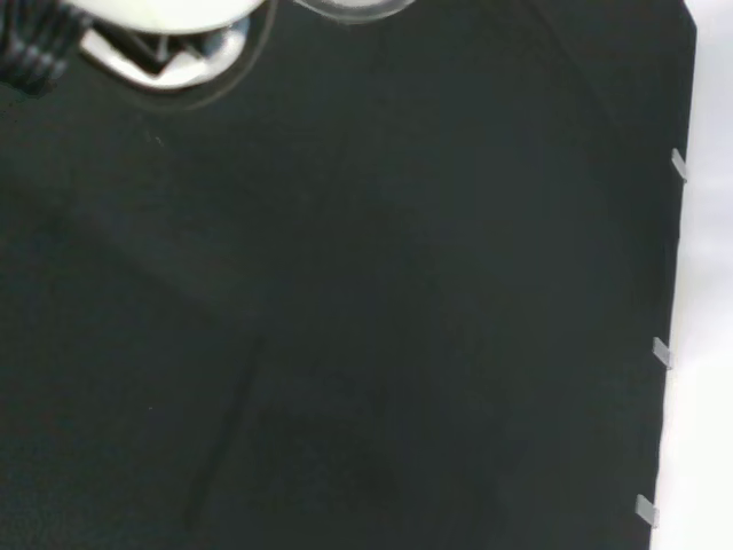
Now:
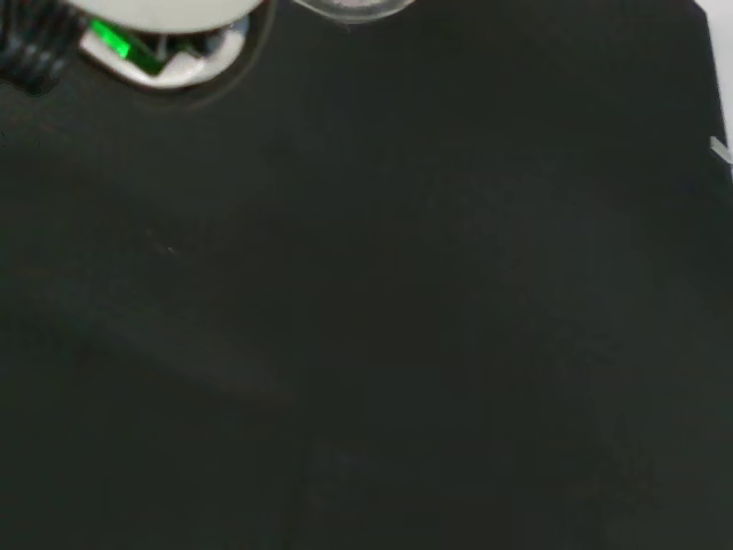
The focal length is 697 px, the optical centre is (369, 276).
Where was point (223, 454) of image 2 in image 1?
[176, 357]
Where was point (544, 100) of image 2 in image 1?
[537, 75]
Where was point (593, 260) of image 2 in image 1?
[547, 242]
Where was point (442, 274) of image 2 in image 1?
[412, 225]
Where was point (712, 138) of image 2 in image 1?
[674, 150]
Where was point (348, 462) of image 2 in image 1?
[292, 387]
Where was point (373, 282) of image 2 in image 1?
[348, 218]
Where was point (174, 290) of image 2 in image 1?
[155, 182]
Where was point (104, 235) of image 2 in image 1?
[94, 107]
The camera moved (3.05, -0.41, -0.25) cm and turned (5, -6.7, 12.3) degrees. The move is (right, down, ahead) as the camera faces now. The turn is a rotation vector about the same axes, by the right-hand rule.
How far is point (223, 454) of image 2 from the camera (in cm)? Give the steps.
Same point in image 1: (176, 357)
Lens distortion: small
With the camera's turn undone = (176, 357) rotated by (-5, 6.7, -12.3) degrees = (286, 447)
Parallax in x = 286 - 223 = 63 px
Pixels from centre = 286 - 369 = -83 px
Depth = (focal length · move right - pixels from centre · move ahead) / parallax = (697 · 3.05 - (-83) · (-0.25)) / 63 = (2125.85 - 20.75) / 63 = 2105.1 / 63 = 33.4 cm
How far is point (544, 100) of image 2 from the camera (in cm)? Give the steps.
Same point in image 1: (537, 75)
Lens distortion: small
With the camera's turn undone = (537, 75) rotated by (-5, 6.7, -12.3) degrees = (579, 94)
Parallax in x = 579 - 544 = 35 px
Pixels from centre = 579 - 369 = 210 px
Depth = (focal length · move right - pixels from centre · move ahead) / parallax = (697 · 3.05 - 210 · (-0.25)) / 35 = (2125.85 - (-52.5)) / 35 = 2178.35 / 35 = 62.2 cm
